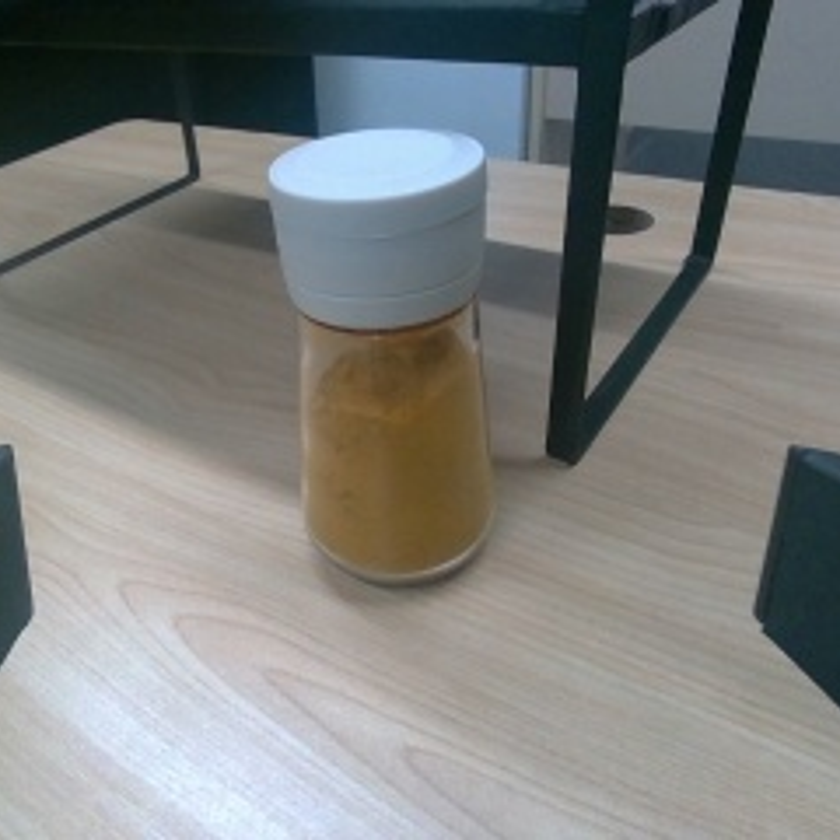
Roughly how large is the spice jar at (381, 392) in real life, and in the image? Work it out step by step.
Real size ≈ 15.3 cm
Endpoints: (376, 131), (386, 582)
Size in the image = √((386 - 376)² + (582 - 131)²) = 451 px
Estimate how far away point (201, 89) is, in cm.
124.3
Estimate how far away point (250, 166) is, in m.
0.718
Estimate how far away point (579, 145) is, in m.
0.247
